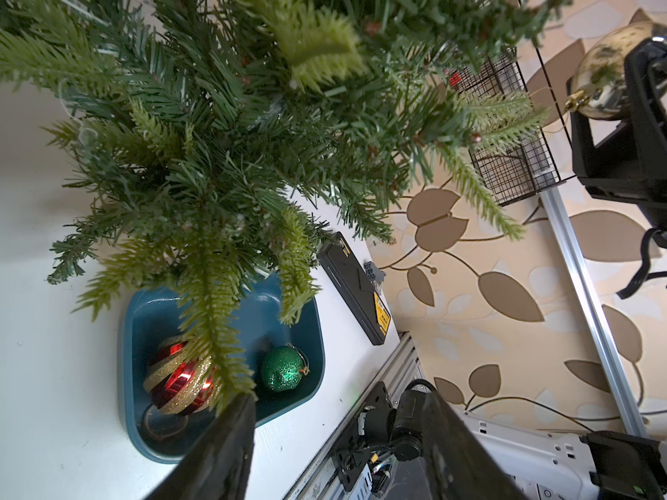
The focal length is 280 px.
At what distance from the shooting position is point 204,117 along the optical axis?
0.175 metres

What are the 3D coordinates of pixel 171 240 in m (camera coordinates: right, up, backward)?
(-0.075, 0.004, -0.132)

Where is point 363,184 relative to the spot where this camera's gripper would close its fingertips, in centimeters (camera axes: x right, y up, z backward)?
(1.4, 8.2, -5.1)

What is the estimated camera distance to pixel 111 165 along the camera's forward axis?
13.6cm

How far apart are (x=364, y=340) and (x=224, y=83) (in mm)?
545

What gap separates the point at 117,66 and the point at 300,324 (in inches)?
14.02

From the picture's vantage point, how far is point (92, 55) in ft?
0.462

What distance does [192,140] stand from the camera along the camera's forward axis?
0.154m

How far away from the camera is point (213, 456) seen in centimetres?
6.8

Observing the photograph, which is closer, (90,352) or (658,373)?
(90,352)

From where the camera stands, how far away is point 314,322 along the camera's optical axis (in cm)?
42.5

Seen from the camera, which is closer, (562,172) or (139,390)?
(139,390)

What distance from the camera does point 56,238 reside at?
27.2 cm

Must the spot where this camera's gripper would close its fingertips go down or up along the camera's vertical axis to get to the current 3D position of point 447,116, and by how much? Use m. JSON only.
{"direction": "up", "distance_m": 0.102}

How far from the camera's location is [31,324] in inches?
9.61

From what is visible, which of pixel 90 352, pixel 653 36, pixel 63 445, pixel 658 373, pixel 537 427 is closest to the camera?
pixel 653 36

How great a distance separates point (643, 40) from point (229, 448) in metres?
0.311

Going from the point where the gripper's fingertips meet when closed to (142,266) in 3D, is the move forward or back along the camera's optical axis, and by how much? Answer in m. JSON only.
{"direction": "forward", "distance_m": 0.026}

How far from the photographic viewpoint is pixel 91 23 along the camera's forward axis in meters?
0.138

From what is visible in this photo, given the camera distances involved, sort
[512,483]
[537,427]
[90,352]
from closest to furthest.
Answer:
[512,483] → [90,352] → [537,427]

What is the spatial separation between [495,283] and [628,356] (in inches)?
10.36

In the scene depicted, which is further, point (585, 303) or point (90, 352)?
point (585, 303)

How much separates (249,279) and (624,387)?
758mm

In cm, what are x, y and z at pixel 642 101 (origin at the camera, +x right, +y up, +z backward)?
(20.8, 9.4, -18.2)

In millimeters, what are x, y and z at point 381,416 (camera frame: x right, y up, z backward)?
(85, -275, -492)

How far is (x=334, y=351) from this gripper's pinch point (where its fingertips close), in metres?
0.450

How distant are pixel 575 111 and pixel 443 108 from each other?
204 mm
